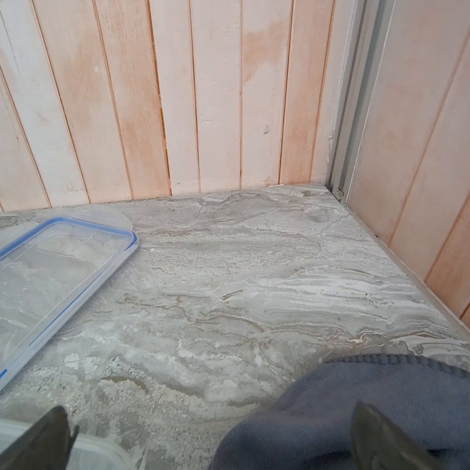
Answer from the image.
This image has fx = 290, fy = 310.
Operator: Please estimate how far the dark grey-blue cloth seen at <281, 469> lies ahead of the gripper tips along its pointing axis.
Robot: 2 centimeters.
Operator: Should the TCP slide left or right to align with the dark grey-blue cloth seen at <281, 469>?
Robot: Right.
